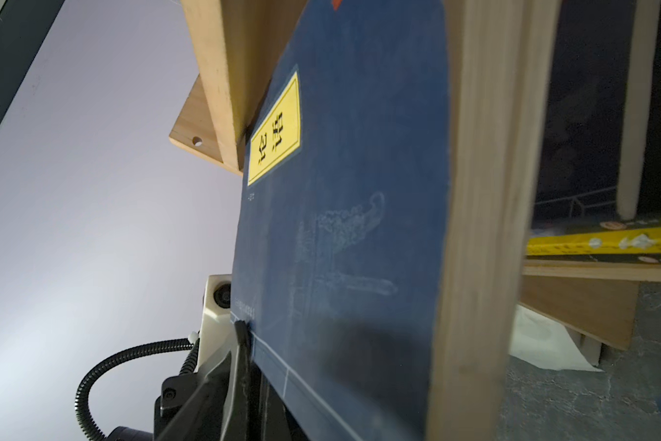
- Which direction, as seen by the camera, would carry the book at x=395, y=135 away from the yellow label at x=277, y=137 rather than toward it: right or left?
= right
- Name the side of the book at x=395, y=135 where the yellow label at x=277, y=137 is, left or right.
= left
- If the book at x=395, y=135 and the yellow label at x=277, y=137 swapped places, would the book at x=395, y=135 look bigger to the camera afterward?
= no
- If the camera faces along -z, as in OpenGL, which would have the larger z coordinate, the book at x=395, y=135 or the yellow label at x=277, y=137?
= the book
